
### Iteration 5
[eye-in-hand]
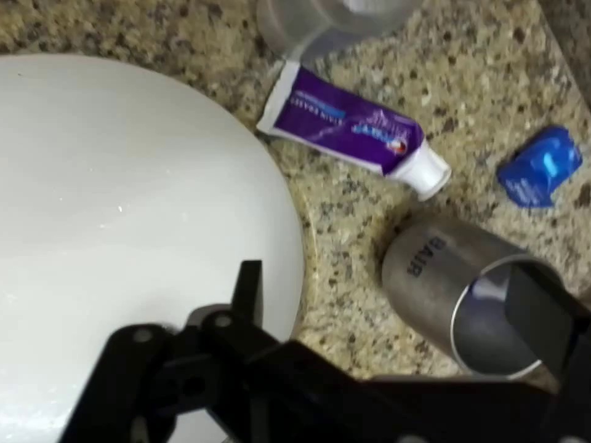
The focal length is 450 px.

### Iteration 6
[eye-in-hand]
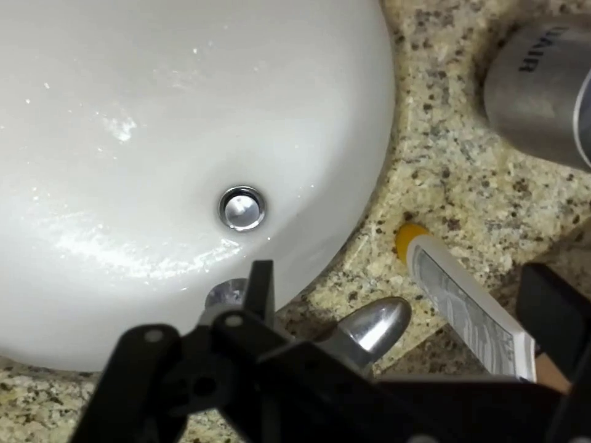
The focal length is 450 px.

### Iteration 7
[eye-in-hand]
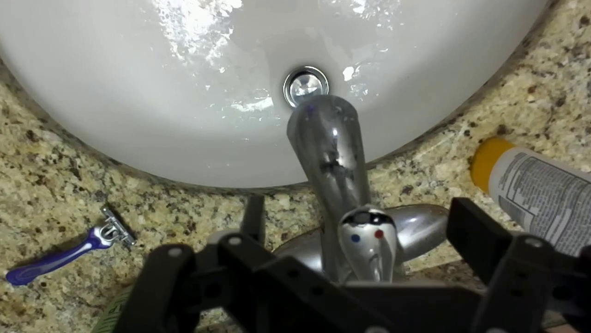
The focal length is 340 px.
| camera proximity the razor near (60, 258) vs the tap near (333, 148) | tap |
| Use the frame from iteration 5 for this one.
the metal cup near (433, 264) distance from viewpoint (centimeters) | 27.8 |
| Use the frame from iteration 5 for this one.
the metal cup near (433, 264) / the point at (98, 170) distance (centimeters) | 21.7 |
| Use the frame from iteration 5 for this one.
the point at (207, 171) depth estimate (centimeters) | 29.9 |
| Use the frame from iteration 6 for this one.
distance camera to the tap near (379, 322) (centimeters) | 37.4 |
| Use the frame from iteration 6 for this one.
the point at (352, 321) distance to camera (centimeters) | 37.7 |
